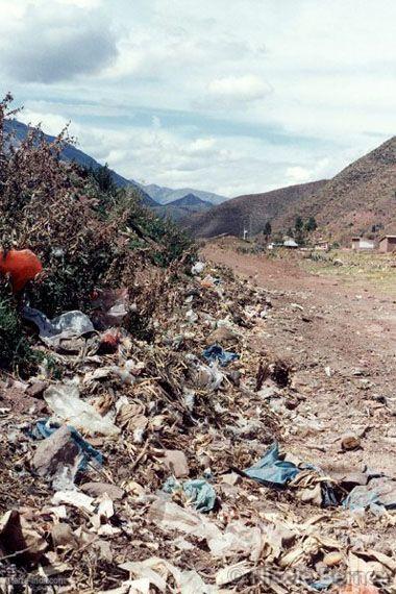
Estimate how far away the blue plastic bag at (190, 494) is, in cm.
362.3
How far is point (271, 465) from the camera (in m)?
4.133
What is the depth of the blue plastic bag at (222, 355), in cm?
670.7
